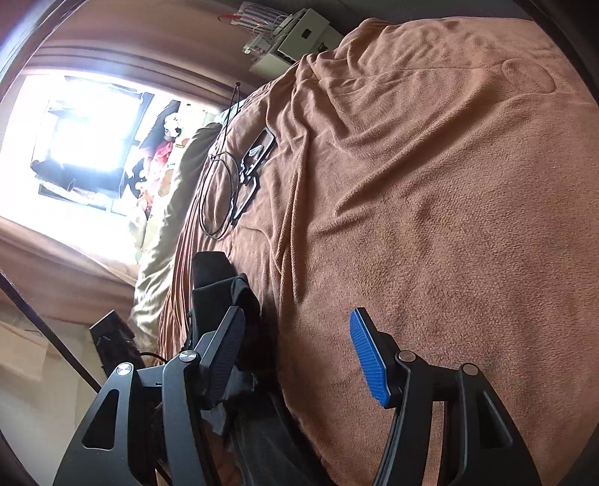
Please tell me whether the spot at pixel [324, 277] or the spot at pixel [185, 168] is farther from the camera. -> The spot at pixel [185, 168], I'd say.
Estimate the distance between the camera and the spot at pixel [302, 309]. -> The spot at pixel [302, 309] sits about 0.246 meters away.
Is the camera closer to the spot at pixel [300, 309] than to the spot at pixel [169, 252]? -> Yep
